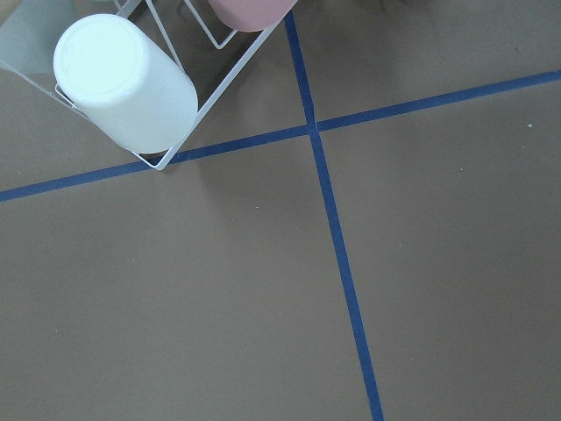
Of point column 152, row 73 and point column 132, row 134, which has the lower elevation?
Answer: Point column 132, row 134
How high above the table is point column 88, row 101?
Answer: 158 millimetres
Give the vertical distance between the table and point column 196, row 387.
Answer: 0 millimetres
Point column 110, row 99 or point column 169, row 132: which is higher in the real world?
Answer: Point column 110, row 99
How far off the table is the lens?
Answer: 383 millimetres
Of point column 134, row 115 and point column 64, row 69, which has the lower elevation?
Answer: Point column 134, row 115
